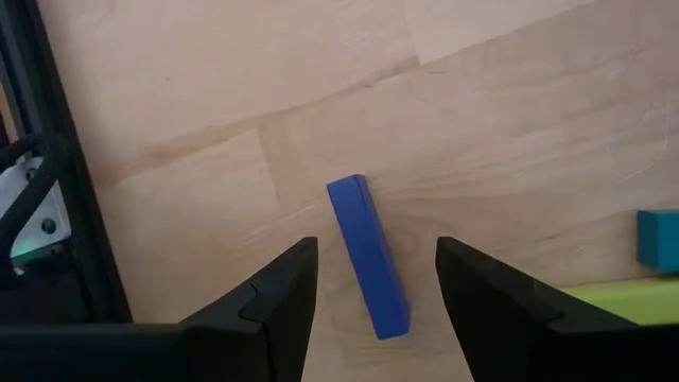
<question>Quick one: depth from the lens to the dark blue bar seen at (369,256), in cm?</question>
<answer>approximately 15.8 cm</answer>
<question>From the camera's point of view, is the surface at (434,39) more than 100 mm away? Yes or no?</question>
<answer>yes</answer>
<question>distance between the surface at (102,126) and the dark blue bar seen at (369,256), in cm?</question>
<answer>approximately 18.4 cm</answer>
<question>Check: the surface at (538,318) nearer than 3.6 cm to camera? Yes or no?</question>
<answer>no</answer>
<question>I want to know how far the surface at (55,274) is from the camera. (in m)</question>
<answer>approximately 0.176 m</answer>
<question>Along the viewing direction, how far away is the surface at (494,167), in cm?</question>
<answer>approximately 16.4 cm</answer>
